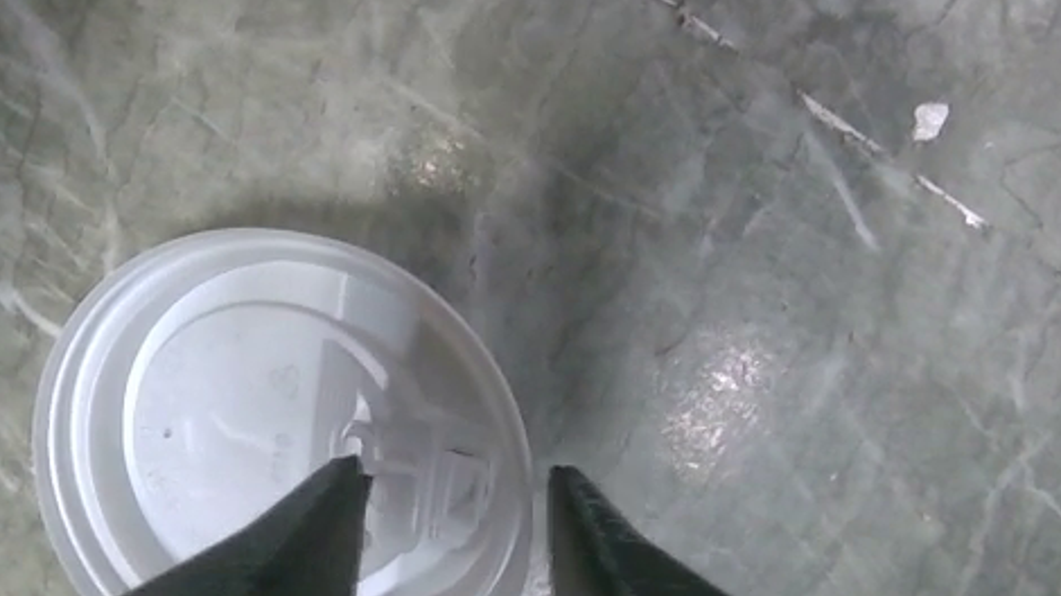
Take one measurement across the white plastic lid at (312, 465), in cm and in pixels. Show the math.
Real size: about 9.7 cm
Opposite edges: (54, 348), (526, 563)
Size in pixels = sqrt((526 - 54)^2 + (563 - 348)^2) = 519 px
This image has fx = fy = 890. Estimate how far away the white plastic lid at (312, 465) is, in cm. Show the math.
Distance from the camera = focal length * real size / size in pixels = 890 * 9.7 / 519 = 16.6 cm
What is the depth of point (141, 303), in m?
0.161
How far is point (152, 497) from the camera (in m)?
0.175
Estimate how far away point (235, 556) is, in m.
0.100
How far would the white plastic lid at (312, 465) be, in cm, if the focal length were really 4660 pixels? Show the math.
Distance from the camera = focal length * real size / size in pixels = 4660 * 9.7 / 519 = 87.1 cm
